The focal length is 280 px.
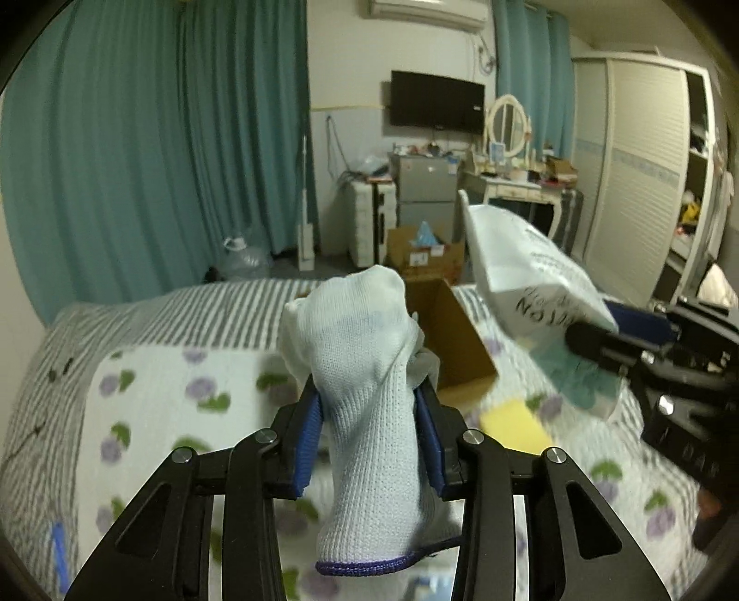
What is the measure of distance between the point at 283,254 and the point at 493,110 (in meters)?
1.975

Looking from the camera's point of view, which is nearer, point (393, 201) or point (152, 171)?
point (152, 171)

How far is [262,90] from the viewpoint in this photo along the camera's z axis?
140.7 centimetres

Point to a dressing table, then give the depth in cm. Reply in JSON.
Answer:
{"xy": [513, 185], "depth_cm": 160.7}

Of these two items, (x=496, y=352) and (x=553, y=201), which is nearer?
(x=496, y=352)

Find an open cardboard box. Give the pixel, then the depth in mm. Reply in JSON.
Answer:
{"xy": [453, 342], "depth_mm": 382}

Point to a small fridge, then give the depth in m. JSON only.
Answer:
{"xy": [425, 185], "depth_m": 1.620}

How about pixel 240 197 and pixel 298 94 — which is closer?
pixel 298 94

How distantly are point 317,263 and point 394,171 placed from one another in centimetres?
86.4

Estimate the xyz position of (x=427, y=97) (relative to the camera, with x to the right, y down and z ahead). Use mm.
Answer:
(409, -1455, 1505)

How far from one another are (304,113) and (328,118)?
17.9cm

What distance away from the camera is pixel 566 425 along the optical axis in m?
0.291

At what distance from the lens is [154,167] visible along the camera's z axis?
1077mm

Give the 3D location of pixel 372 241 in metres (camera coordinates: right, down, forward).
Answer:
(0.036, -0.449, 1.769)

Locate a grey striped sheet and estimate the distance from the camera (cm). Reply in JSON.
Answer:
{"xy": [185, 315], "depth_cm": 47.2}

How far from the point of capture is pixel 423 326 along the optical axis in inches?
18.01

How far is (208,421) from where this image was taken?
0.298 metres

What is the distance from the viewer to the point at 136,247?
100.2 centimetres

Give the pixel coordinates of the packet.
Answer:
(531, 282)

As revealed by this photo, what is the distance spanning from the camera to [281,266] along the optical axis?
6.669 ft

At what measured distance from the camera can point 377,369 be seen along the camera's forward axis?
0.336 feet

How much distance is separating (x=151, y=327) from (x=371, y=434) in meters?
0.542

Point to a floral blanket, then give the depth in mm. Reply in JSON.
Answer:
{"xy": [153, 407], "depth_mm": 278}
